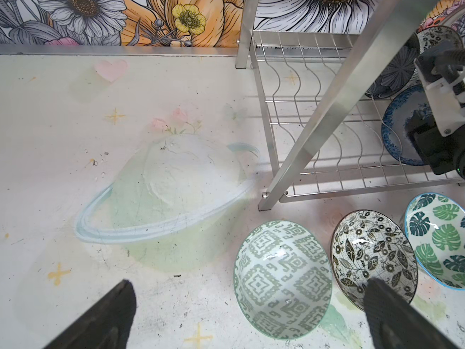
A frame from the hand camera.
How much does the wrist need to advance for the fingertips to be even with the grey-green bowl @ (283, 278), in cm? About 16.0 centimetres along the axis.
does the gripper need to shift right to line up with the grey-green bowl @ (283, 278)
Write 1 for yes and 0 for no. 1
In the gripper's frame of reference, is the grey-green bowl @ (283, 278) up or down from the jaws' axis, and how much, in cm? It's 19.1 centimetres down.
